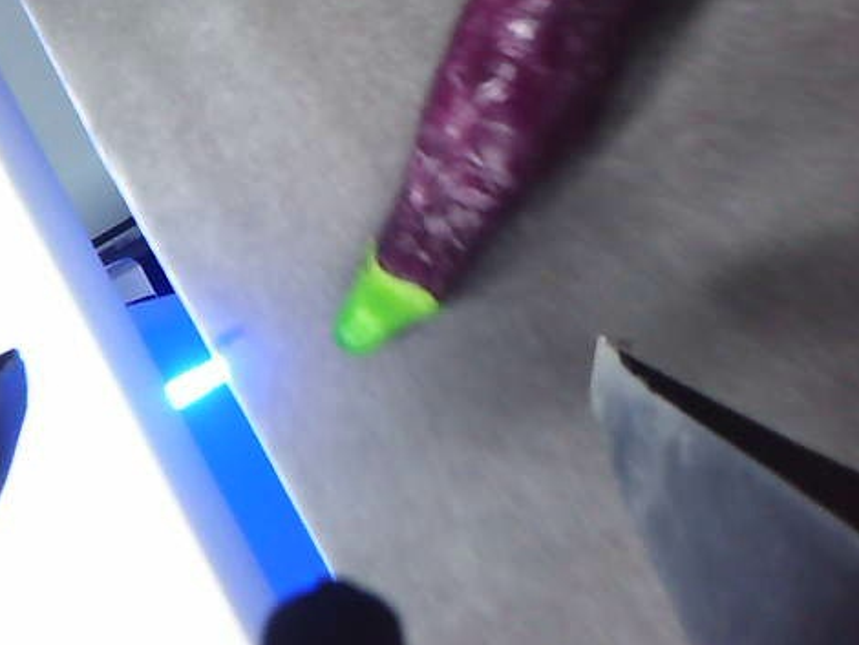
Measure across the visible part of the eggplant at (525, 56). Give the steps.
Real size ~ 3.2 cm
Endpoints: (455, 29), (602, 86)
Apparent size = sqrt((602 - 455)**2 + (86 - 29)**2) = 158 px
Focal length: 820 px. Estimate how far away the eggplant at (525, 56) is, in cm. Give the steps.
Distance from the camera = focal length * real size / apparent size = 820 * 3.2 / 158 = 16.6 cm
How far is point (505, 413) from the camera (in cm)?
20.0
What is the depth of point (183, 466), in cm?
23.0
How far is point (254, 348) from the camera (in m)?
0.216
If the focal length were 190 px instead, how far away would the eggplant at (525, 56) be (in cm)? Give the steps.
Distance from the camera = focal length * real size / apparent size = 190 * 3.2 / 158 = 3.8 cm
